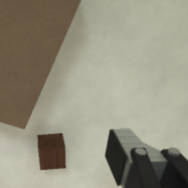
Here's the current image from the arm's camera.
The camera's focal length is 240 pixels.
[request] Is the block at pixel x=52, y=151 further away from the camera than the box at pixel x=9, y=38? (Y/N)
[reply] Y
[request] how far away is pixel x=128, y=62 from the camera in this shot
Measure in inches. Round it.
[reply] 8 inches
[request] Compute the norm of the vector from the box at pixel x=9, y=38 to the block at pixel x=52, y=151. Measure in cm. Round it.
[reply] 11 centimeters
